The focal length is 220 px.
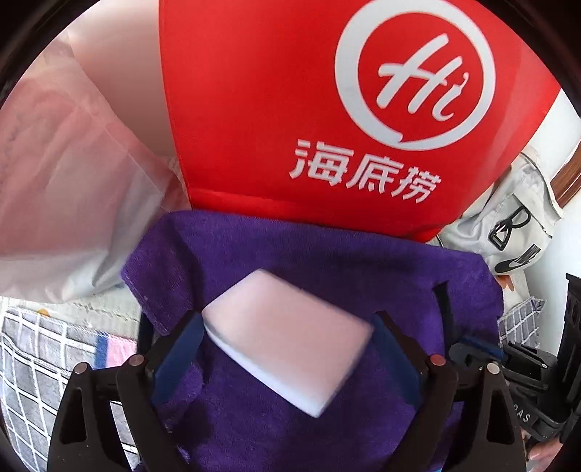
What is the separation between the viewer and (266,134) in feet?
0.31

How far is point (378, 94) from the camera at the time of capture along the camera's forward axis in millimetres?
71

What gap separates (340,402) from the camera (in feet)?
0.43

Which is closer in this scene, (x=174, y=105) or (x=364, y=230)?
(x=174, y=105)

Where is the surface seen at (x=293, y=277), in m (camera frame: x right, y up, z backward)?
(0.005, -0.019, -0.164)

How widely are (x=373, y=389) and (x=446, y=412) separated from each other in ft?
0.38

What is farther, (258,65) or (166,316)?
(166,316)

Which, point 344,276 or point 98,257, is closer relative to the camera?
point 98,257

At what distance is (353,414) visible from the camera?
12.8cm

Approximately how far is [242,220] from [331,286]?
8.4 centimetres

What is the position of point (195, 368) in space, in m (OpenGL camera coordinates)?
(-0.057, -0.072, -0.117)

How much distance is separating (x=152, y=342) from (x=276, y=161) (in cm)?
12.7

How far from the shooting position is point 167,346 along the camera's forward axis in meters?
0.07

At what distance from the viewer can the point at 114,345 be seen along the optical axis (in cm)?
11.9

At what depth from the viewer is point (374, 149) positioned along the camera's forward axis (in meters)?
0.10

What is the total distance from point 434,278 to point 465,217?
7.6 cm

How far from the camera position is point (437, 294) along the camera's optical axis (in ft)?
0.62

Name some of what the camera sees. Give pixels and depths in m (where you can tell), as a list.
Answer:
- white sponge block [287,338]: 0.099 m
- red non-woven bag [291,109]: 0.083 m
- purple towel [327,261]: 0.167 m
- clear plastic bag [65,182]
